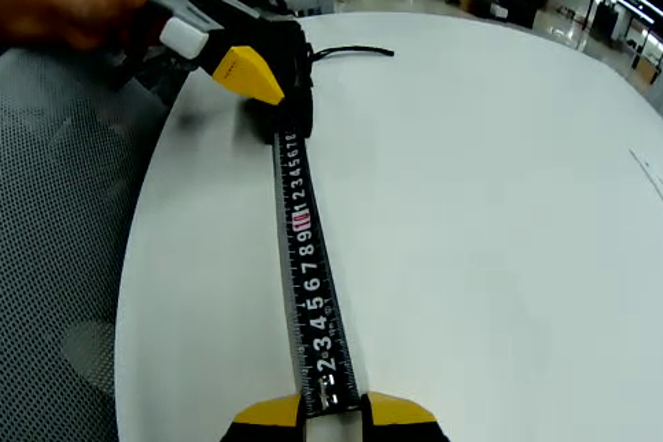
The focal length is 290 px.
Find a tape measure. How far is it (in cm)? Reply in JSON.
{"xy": [319, 343], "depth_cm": 12.7}
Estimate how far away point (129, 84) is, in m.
0.212
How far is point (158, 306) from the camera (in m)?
0.151
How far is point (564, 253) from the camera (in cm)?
15.7
